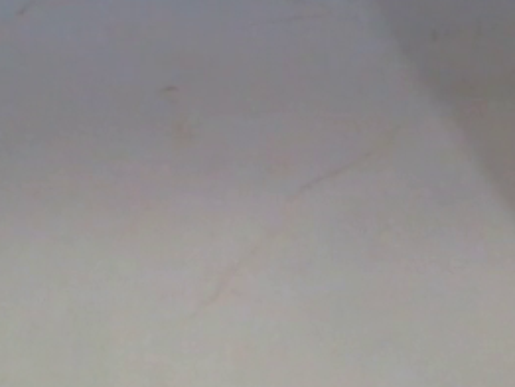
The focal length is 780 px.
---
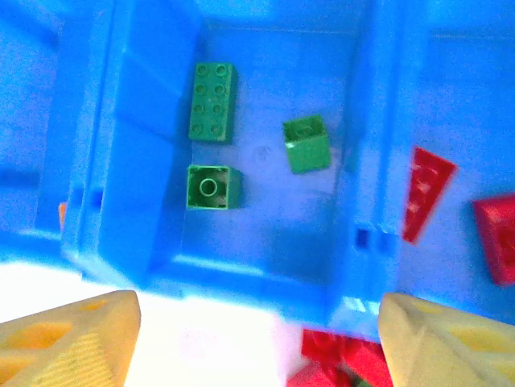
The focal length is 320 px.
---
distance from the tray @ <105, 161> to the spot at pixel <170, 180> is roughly 75 millimetres
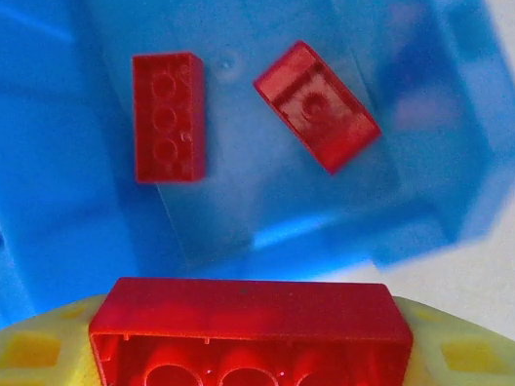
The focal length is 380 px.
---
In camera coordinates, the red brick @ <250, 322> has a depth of 69 millimetres.
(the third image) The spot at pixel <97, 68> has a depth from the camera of 202 millimetres.
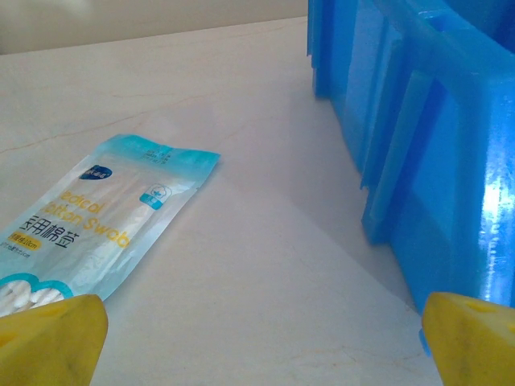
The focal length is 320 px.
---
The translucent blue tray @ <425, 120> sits 105 millimetres from the camera.
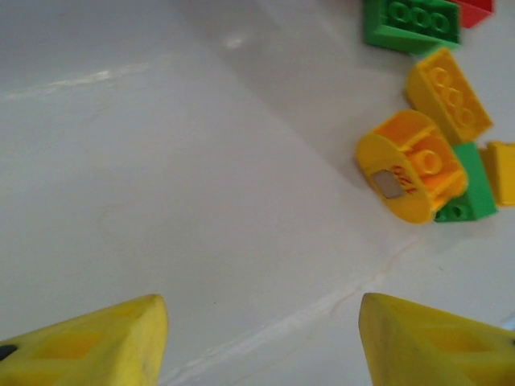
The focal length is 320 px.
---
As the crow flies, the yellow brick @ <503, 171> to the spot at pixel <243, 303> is 183 millimetres.
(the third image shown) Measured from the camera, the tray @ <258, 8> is 196 millimetres away.
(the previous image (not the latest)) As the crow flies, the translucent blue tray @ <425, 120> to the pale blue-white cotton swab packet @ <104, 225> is 165 millimetres.
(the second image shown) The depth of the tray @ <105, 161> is 173 millimetres.
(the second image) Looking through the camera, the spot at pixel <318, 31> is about 259 millimetres away.
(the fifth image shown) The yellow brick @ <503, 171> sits 200 millimetres from the camera.
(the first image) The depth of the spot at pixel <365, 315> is 209 millimetres.
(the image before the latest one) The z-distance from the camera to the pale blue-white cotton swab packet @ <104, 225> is 178 millimetres.
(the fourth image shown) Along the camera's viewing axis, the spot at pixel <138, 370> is 139 millimetres out.
